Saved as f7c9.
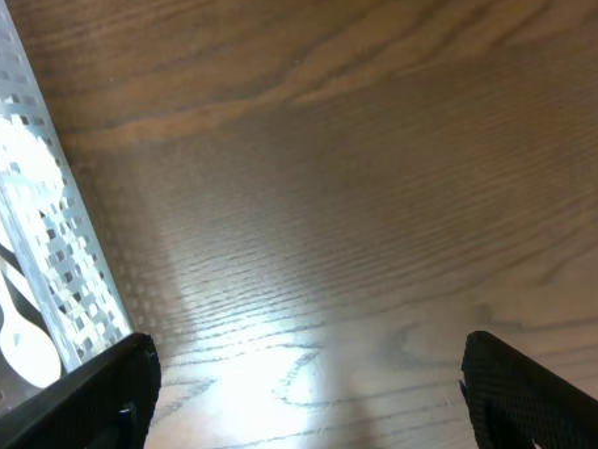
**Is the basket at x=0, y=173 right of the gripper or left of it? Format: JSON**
{"value": "left"}

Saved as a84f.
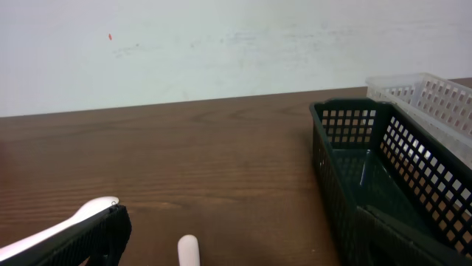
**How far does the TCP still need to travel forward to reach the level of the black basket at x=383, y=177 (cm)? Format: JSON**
{"value_cm": 20.9}

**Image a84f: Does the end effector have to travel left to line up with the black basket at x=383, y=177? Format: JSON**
{"value": false}

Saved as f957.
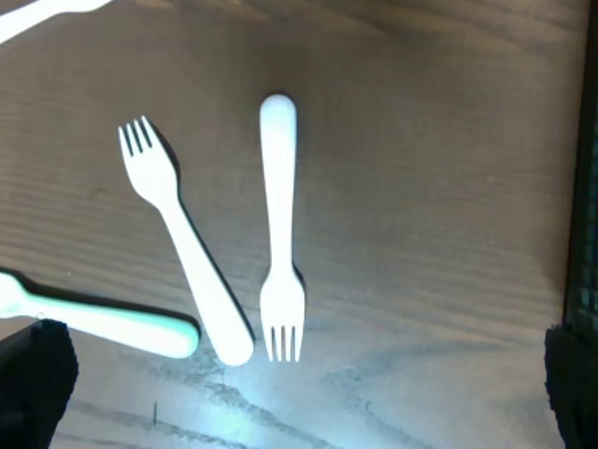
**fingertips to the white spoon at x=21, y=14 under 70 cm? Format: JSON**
{"value": true}

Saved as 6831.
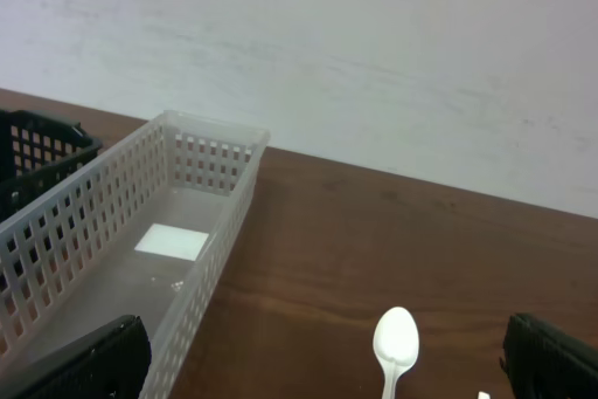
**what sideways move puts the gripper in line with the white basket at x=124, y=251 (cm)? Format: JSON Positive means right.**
{"right_cm": -18.0}

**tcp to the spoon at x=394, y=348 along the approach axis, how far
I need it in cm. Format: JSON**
{"value_cm": 16.3}

